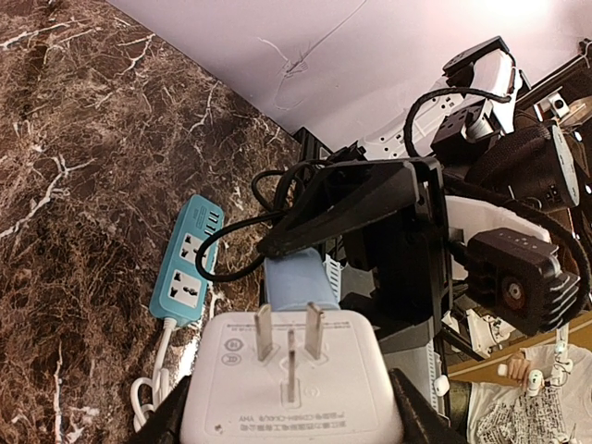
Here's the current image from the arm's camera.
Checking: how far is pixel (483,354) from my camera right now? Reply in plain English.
Roughly 0.850 meters from the viewpoint.
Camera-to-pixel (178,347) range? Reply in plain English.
0.308 meters from the camera.
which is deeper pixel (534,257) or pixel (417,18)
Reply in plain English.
Pixel (417,18) is further.
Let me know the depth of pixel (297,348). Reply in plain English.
Depth: 0.086 meters.
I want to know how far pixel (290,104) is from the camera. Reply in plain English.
0.726 meters from the camera.
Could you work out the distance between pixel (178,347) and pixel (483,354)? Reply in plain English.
Roughly 0.981 meters.
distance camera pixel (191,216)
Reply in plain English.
Estimated at 0.367 meters.
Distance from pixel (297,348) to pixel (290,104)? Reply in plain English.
The distance is about 0.715 meters.
